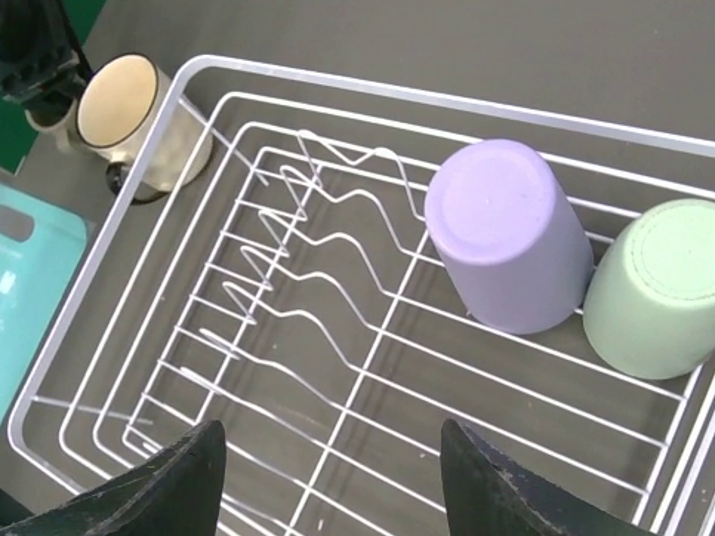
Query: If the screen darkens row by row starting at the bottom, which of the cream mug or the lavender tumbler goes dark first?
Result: The lavender tumbler.
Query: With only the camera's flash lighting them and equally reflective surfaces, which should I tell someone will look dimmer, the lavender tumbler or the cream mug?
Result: The cream mug.
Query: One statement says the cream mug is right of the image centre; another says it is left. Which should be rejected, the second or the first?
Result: The first.
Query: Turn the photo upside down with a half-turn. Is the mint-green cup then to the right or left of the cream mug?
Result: Left.
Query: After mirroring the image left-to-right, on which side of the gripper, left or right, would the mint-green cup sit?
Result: Left.
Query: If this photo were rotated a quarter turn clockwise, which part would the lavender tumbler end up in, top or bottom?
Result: Bottom.
